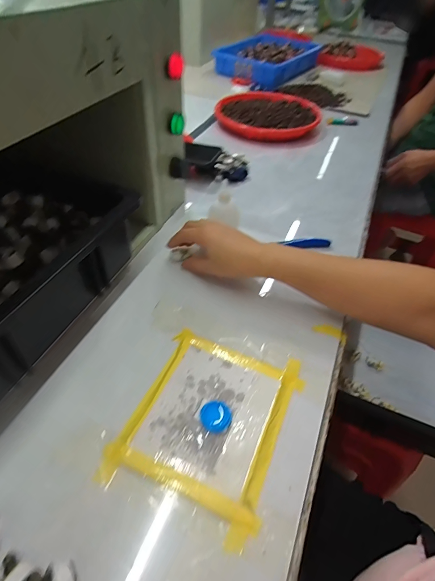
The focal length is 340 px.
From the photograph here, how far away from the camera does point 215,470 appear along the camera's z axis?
0.965 ft

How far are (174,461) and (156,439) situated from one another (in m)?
0.025

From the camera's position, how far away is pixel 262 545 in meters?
0.260

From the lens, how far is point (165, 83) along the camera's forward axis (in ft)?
1.382

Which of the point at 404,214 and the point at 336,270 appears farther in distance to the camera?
the point at 404,214

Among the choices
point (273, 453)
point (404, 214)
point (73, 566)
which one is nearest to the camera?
point (73, 566)

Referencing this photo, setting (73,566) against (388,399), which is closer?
(73,566)

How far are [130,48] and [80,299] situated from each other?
26.8 centimetres

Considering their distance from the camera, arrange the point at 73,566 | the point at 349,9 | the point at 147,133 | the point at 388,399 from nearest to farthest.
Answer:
the point at 73,566 → the point at 147,133 → the point at 388,399 → the point at 349,9

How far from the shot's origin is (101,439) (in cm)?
30.8

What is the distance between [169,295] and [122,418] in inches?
6.50

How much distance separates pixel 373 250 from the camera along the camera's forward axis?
56.86 inches

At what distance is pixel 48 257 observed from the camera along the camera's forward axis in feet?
1.209

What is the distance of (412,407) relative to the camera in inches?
22.99

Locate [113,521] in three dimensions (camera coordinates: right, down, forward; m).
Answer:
(-0.082, 0.182, 0.267)

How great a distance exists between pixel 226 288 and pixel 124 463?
243 mm

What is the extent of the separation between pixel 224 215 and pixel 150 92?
0.179 metres

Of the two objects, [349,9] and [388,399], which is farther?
[349,9]

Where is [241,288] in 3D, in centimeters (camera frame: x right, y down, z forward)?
(3.3, -0.3, 45.6)

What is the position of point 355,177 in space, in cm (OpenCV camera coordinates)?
(27.2, -22.3, 66.5)

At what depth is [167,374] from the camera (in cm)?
35.6

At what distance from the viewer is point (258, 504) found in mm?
278

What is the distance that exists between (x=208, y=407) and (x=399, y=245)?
4.865ft
